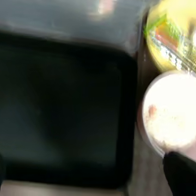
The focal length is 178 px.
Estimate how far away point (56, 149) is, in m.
0.245
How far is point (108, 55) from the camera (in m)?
0.260
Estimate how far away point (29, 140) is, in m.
0.243
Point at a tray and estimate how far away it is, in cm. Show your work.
Location: (32, 103)
Opposite edges: (15, 179), (29, 38)
Span in pixels = sqrt((29 - 15)^2 + (179 - 38)^2) = 142 px
Physical span: about 19.2 cm
Distance = focal length * physical span / span in pixels = 178 * 19.2 / 142 = 24.1 cm
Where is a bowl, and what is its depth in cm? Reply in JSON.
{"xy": [185, 117], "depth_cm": 27.4}
